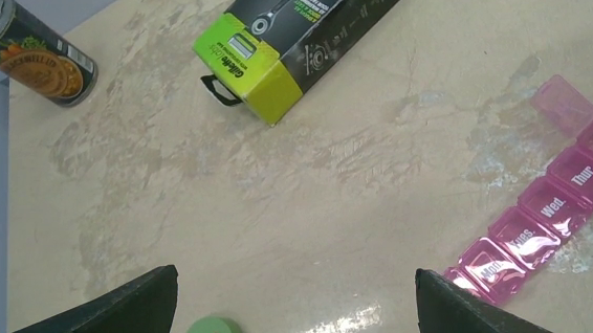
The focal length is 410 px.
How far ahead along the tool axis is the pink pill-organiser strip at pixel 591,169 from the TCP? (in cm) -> 11.2 centimetres or so.
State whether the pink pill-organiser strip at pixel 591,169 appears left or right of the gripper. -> Going by the photo, right.
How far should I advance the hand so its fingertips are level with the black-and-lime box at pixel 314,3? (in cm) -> Something like 28.4 centimetres.
